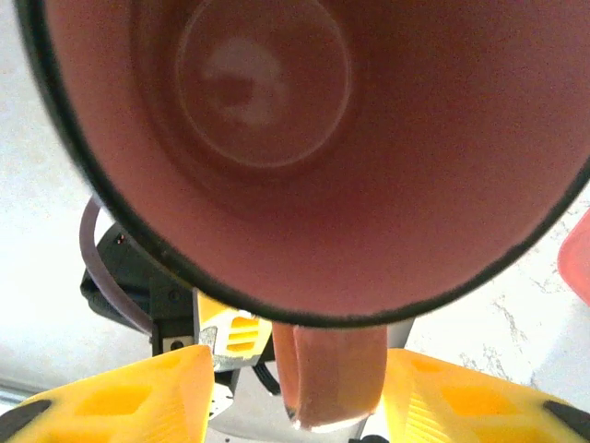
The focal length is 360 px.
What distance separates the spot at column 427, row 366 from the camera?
~7.9 centimeters

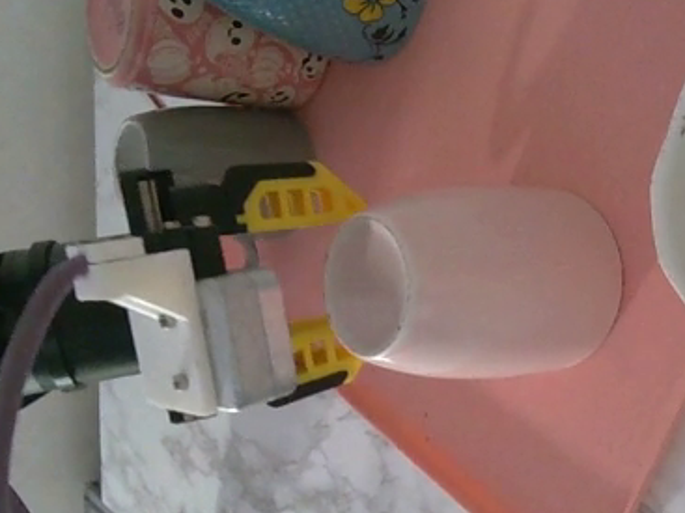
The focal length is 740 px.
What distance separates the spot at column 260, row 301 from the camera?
~23.0 centimeters

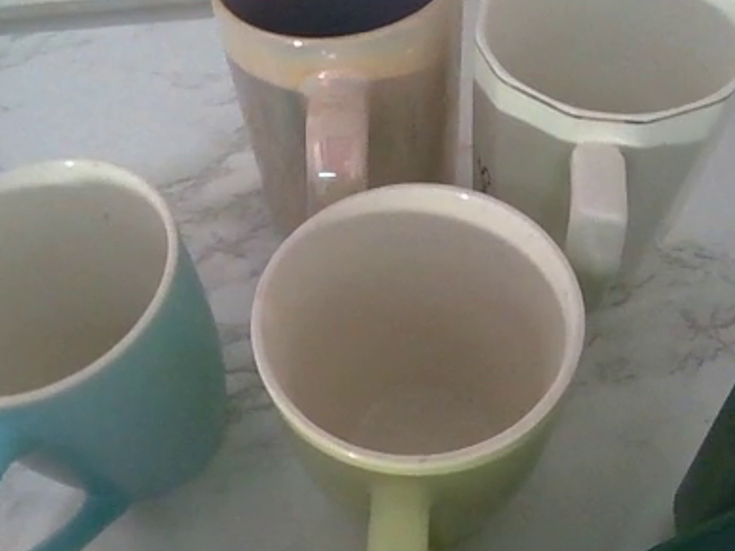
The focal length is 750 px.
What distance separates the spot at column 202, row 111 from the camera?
~38.8 centimeters

